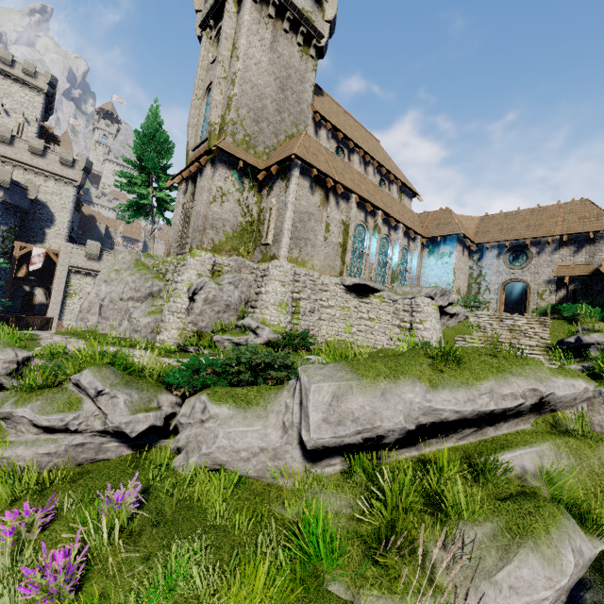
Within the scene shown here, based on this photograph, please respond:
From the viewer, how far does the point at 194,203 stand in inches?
720

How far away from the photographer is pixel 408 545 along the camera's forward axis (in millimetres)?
4445

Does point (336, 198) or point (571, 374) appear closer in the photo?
point (571, 374)

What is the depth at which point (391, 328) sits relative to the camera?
17344 mm

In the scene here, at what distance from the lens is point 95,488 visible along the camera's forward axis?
5.17 metres

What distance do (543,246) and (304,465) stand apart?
82.9 ft

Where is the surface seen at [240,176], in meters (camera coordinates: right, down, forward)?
(-3.64, -7.36, 17.77)

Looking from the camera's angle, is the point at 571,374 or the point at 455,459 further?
the point at 571,374

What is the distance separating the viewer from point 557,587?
162 inches

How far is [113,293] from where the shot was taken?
17469 millimetres

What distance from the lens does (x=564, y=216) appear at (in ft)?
73.5

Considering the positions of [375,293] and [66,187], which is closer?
[375,293]

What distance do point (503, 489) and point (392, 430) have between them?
1954mm

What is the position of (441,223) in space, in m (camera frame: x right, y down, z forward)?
(12.00, -6.79, 26.03)

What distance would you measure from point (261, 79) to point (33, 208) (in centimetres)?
3737

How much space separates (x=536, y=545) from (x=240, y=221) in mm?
17329

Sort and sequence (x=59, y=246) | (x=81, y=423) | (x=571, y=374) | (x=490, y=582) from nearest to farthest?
(x=490, y=582) → (x=81, y=423) → (x=571, y=374) → (x=59, y=246)

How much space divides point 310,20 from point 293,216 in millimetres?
14740

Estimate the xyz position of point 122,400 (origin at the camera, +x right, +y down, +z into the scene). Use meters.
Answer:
(-3.70, 2.03, 6.21)

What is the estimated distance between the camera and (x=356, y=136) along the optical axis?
25.6 meters

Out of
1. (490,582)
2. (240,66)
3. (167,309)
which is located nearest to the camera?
(490,582)

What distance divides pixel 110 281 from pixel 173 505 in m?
19.6

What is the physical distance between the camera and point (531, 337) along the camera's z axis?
17.8 meters
